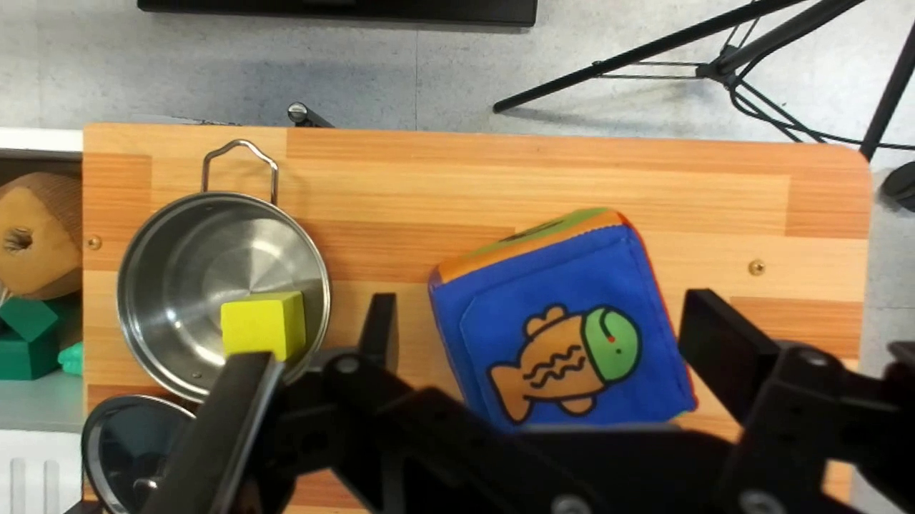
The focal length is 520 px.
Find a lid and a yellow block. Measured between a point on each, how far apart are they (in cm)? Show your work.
Lid: pixel (132, 442), depth ≈ 26.7 cm
Yellow block: pixel (257, 324), depth ≈ 24.5 cm
Offset across the image ≈ 9.6 cm
Depth offset = 26.7 - 24.5 = 2.2 cm
Total distance = √(offset across the image² + depth offset²) = √(9.6² + 2.2²) = 9.8 cm
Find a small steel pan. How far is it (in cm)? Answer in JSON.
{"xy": [214, 235], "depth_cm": 27.4}
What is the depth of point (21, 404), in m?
0.31
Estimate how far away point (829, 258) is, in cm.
26.6
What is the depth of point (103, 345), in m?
0.28
